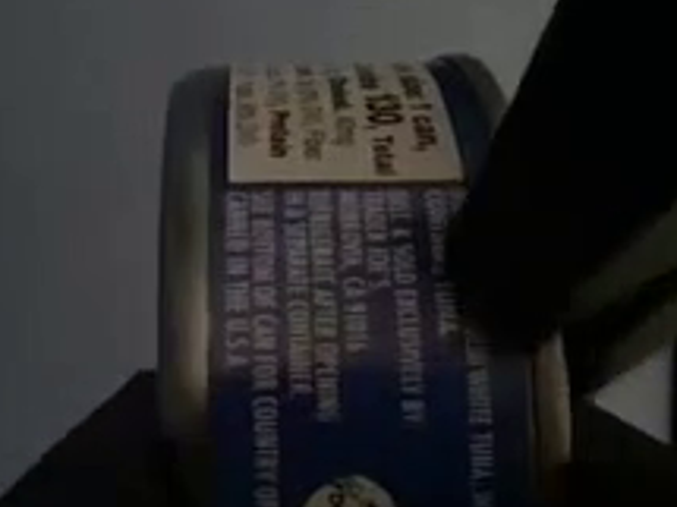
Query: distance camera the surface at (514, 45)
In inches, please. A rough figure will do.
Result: I'd say 17 in.
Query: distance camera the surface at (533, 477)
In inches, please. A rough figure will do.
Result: I'd say 3 in.
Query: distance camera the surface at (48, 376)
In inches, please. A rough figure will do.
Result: I'd say 8 in.
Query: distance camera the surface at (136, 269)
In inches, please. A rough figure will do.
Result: I'd say 9 in.
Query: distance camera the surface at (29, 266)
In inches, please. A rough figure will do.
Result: I'd say 8 in.
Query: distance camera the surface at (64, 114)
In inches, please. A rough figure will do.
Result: I'd say 8 in.
